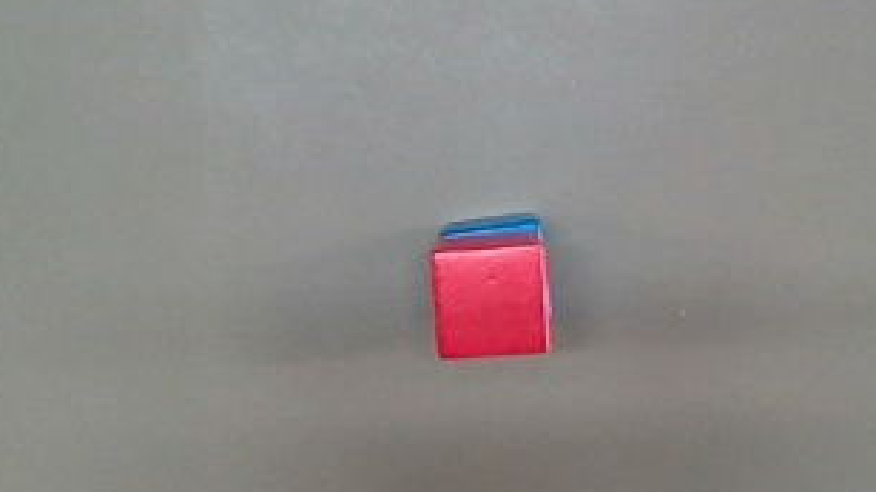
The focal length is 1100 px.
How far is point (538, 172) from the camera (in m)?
0.573
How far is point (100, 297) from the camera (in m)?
0.579
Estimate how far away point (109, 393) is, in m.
0.584
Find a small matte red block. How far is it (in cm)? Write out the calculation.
Position in the image: (490, 285)
Opposite edges: (487, 240), (495, 356)
Span in pixels = √((495 - 487)² + (356 - 240)²) = 116 px
Real span ≈ 5.1 cm
Distance from the camera = focal length × real span / span in pixels = 1100 × 5.1 / 116 = 48.4 cm
